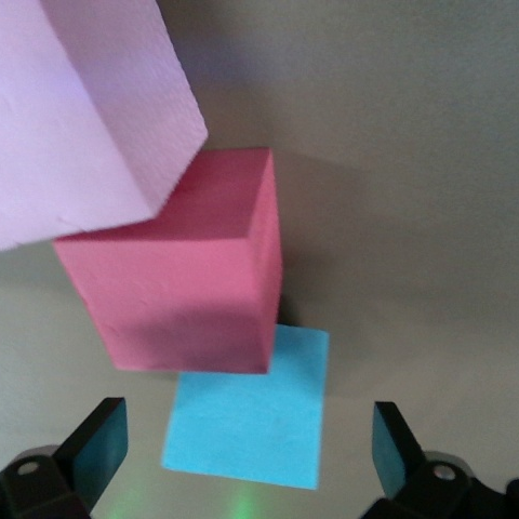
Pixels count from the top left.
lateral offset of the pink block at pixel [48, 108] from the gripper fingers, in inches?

1.7 in left

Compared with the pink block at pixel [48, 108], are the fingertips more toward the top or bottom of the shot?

bottom

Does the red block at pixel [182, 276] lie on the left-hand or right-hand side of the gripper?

left

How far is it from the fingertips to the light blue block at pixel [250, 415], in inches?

~0.1 in

